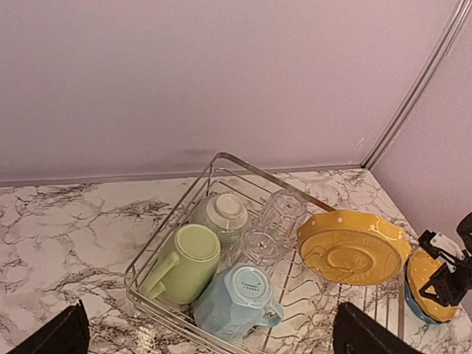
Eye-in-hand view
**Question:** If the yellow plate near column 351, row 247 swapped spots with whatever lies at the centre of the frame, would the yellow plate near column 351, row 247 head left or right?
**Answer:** Left

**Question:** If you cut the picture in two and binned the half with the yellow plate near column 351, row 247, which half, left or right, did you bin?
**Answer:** Right

